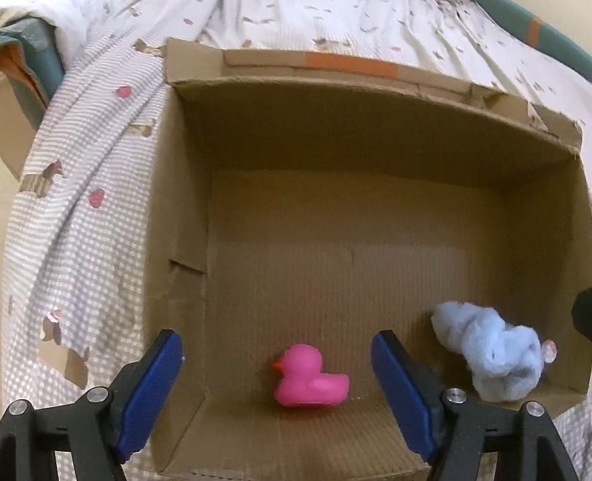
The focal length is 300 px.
Tell me the distance between the point at (258,153) and the point at (212,25). Report lengths in mm. Return JSON. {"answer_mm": 542}
What's the z-distance of the point at (258,153) from the camera, in mm? Return JSON. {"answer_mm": 199}
closer to camera: the point at (350,437) or the point at (80,246)? Return JSON. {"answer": "point at (350,437)"}
I want to know how far the point at (212,25) is from the camera. Report lengths in mm. Return JSON. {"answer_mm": 519}
How far into the scene is the point at (370,148), counting from the camera, in mm? Return JSON. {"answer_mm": 189}
The point at (212,161) — depth, in mm? Return JSON. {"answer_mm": 206}
distance camera the point at (460,309)
Report lengths in mm. Return JSON. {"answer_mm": 191}
Now find how far the point at (370,148) is from the point at (460,309). Report lengths in mm. Return JSON. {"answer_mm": 129}
